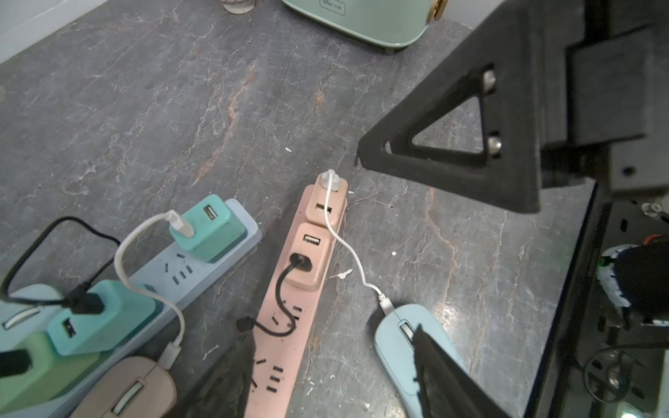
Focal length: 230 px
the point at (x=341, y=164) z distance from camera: 27.8 cm
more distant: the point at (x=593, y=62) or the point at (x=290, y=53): The point at (x=290, y=53)
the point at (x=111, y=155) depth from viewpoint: 26.9 cm
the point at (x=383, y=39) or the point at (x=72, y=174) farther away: The point at (x=383, y=39)
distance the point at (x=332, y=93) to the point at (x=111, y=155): 27.3 cm
